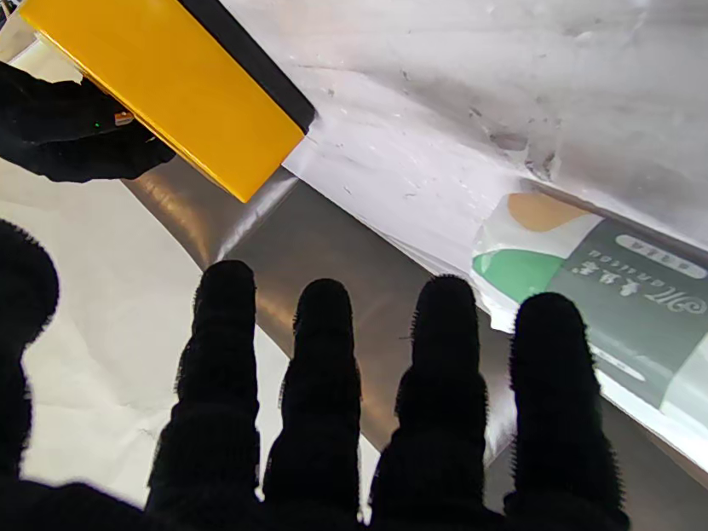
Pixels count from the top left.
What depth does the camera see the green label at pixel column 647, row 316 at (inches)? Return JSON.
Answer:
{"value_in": 6.0}
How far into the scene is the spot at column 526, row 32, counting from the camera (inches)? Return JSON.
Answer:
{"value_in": 4.9}
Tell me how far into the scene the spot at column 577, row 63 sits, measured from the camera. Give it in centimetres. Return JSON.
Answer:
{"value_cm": 12.2}
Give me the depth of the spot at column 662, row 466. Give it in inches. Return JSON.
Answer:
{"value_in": 18.1}
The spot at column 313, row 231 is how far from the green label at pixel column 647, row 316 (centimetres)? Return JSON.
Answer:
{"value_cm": 46.8}
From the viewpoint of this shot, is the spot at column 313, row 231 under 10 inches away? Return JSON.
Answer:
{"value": false}
